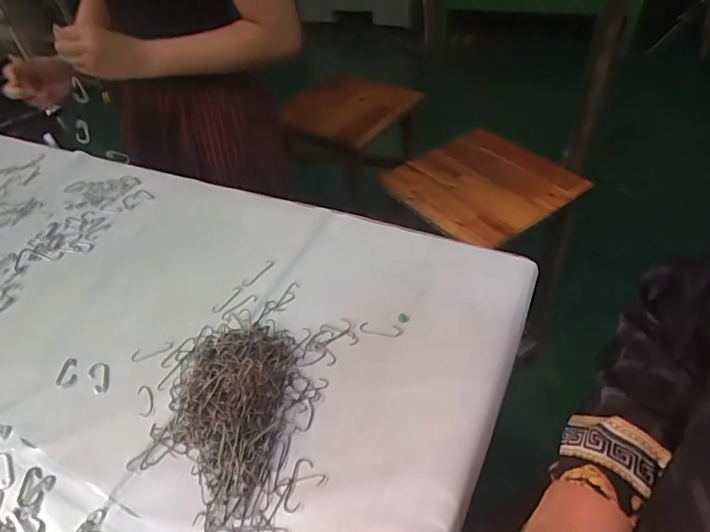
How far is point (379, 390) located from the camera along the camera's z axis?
439 millimetres

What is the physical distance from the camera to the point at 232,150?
2.631ft

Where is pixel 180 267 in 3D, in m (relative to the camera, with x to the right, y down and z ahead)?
(-0.219, 0.001, 0.588)

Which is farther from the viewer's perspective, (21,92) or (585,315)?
(585,315)

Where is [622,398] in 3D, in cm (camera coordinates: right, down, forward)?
(17.2, 8.5, 30.1)

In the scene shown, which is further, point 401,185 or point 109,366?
point 401,185

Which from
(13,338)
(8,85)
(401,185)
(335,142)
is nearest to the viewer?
(13,338)

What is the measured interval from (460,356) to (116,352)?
0.354m

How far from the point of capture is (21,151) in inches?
31.93

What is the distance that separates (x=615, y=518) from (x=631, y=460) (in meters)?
0.039

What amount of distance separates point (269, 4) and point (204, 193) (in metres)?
0.273

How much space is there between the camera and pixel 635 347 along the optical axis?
33.2cm

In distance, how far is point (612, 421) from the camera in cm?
29.1

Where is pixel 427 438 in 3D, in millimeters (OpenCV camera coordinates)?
(62, 150, 405)

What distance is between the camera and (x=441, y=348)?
0.469 metres

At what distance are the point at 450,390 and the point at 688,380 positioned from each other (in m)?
0.193

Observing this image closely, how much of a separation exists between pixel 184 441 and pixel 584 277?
1576 mm

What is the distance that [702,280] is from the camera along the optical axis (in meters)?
0.267

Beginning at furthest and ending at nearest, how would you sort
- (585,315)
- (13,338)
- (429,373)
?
1. (585,315)
2. (13,338)
3. (429,373)

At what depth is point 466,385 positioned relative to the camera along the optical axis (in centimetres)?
44.0

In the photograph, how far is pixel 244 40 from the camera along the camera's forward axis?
29.03 inches

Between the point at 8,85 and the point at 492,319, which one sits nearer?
the point at 492,319

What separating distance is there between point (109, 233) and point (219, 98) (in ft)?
0.868
